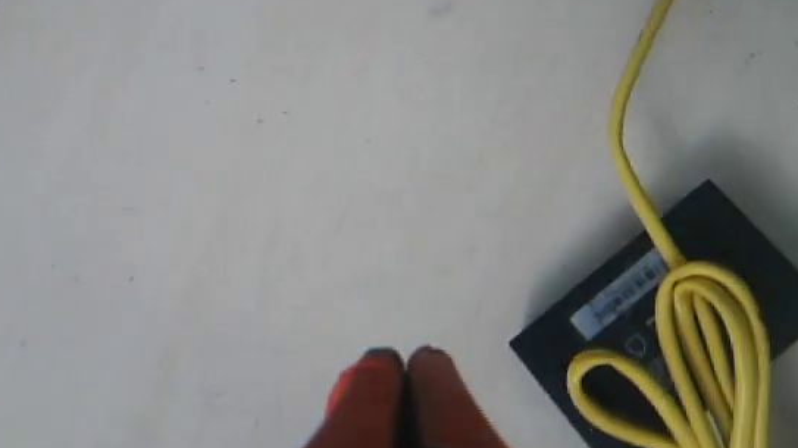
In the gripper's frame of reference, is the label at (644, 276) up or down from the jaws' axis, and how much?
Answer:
Down by 2.9 cm.
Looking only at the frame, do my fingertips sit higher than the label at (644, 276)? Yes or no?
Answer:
No.
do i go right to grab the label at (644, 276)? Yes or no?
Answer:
Yes.
